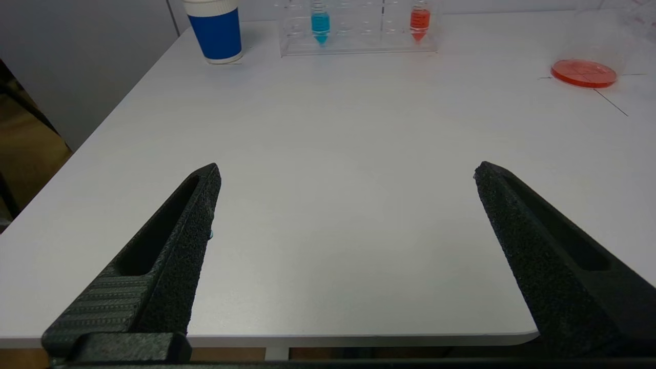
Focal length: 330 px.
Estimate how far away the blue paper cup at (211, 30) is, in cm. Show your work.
Real size ~ 6.3 cm
Endpoints: (195, 32), (239, 28)
Size in the image = sqrt((239 - 195)**2 + (32 - 28)**2) = 44 px
Distance from the camera = focal length * real size / size in the image = 330 * 6.3 / 44 = 47.2 cm
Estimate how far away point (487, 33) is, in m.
0.538
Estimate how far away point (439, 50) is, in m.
0.496
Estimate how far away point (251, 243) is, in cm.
25.8
